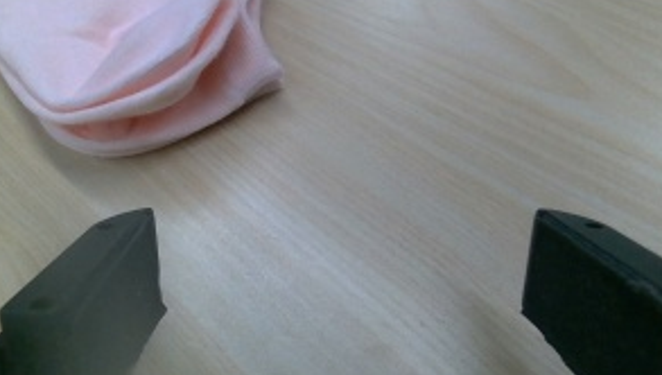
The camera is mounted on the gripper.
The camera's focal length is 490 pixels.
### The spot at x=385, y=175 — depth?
Somewhere near 14.3 cm.

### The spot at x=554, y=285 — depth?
Somewhere near 8.6 cm.

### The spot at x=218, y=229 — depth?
Somewhere near 13.3 cm.

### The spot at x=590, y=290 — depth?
Somewhere near 7.8 cm.

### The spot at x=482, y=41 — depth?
Somewhere near 17.5 cm.

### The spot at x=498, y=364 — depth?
Somewhere near 11.3 cm.

